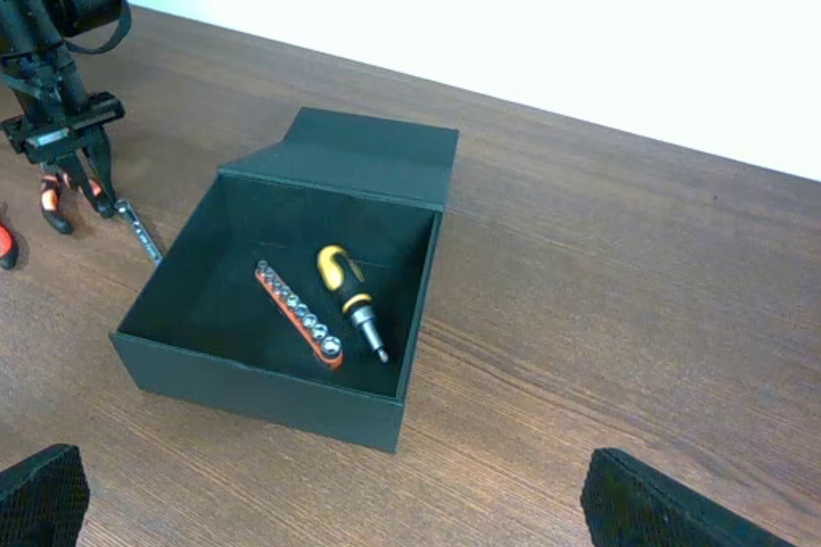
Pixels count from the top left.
Right now, the yellow-black screwdriver at (x=336, y=267) is 0.362 meters from the gripper tips.
